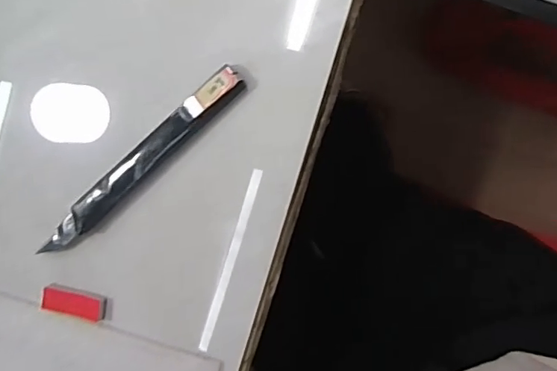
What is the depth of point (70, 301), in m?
0.279
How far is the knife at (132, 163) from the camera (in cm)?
27.0
